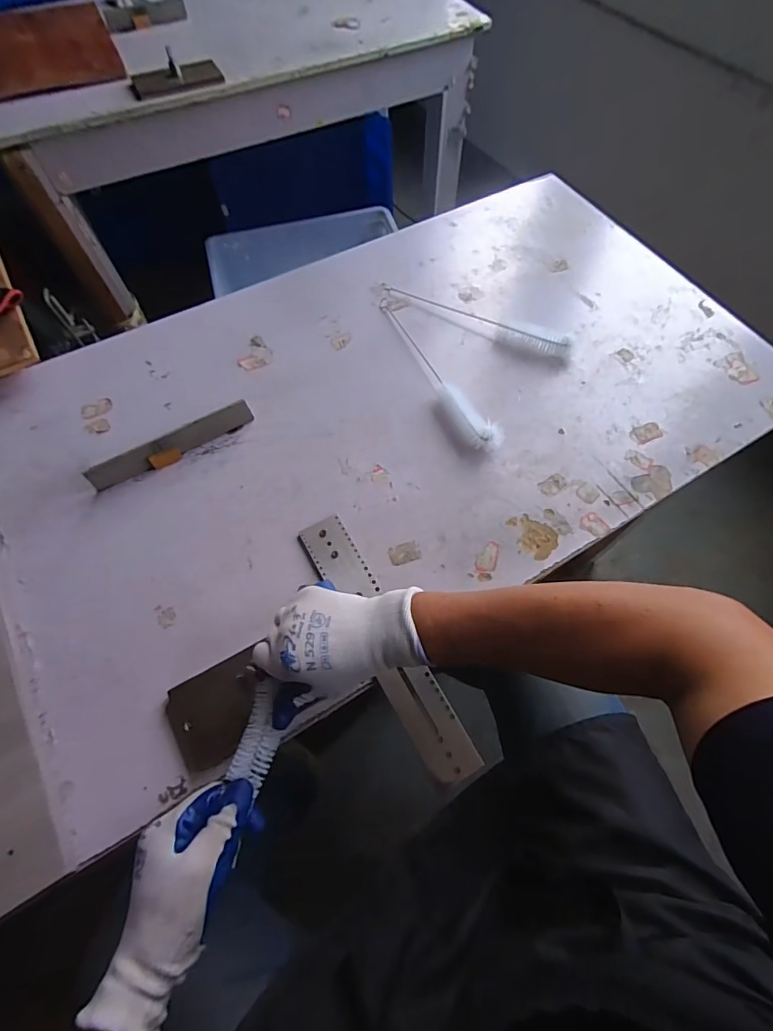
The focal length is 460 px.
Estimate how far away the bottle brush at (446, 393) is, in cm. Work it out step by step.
Edge pixels: (380, 306), (500, 443)
Actual size across the line of sight ≈ 24.8 cm
Size in pixels = √((500 - 380)² + (443 - 306)²) = 182 px
Distance = focal length · actual size / size in pixels = 460 · 24.8 / 182 = 62.7 cm
